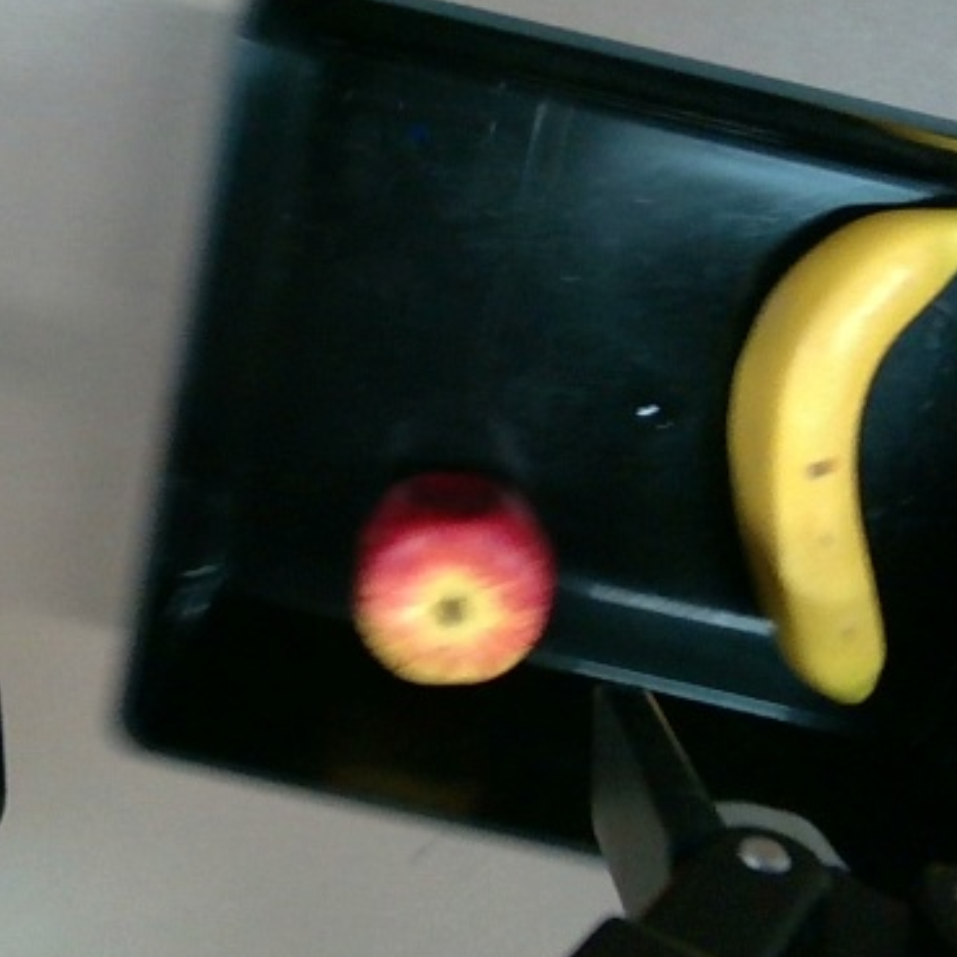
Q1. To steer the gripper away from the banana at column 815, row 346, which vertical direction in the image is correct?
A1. down

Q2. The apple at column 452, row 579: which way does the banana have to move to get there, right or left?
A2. left

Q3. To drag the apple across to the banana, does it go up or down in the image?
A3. up

